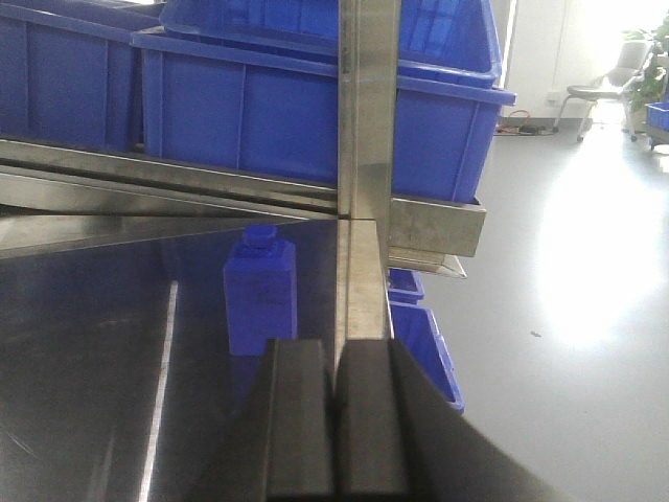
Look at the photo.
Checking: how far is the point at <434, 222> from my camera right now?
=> approximately 0.665m
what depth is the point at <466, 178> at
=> approximately 0.675m
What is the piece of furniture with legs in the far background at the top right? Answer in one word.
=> Chair
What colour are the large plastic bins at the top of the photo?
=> The large plastic bins are blue.
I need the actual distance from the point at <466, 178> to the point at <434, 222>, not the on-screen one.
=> approximately 0.073m
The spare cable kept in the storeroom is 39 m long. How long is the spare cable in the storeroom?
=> The spare cable is 39 m long.
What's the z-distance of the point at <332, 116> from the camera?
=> approximately 0.643m
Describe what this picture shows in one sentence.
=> A dark gripper reaches toward a small blue block-like item on a dark surface, with large blue plastic bins on a metal frame behind it and a shiny grey floor to the right.
